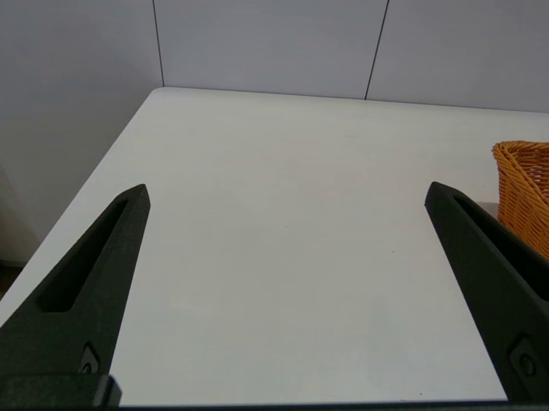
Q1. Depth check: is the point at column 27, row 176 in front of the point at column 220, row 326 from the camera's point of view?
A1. no

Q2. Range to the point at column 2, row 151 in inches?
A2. The estimated depth of the point at column 2, row 151 from the camera is 30.7 inches.

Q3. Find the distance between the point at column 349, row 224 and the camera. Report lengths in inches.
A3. Along the camera's viewing axis, the point at column 349, row 224 is 15.7 inches out.

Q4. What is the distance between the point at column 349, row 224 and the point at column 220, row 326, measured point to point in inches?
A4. A string stretched from the point at column 349, row 224 to the point at column 220, row 326 would measure 7.1 inches.

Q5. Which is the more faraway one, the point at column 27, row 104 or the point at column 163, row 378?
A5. Measured from the camera, the farther of the point at column 27, row 104 and the point at column 163, row 378 is the point at column 27, row 104.

